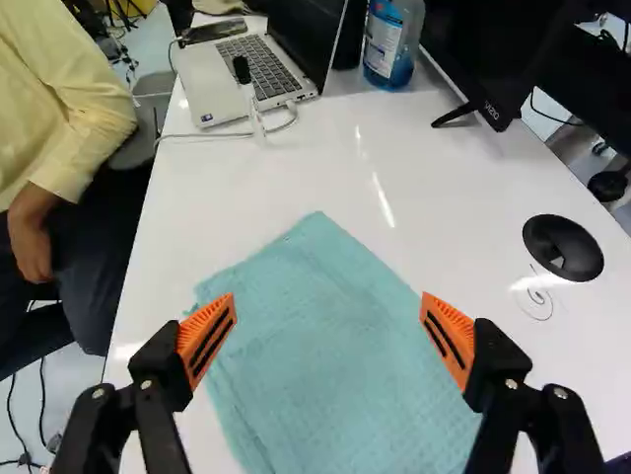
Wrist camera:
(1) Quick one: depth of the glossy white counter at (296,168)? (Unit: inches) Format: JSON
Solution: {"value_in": 13.5}
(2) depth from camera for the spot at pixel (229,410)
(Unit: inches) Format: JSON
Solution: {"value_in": 7.9}
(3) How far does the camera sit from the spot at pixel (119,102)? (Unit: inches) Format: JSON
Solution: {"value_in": 17.6}
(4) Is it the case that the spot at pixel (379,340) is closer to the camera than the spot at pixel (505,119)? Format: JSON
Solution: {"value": true}
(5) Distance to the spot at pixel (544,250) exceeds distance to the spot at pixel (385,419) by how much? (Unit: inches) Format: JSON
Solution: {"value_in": 3.2}
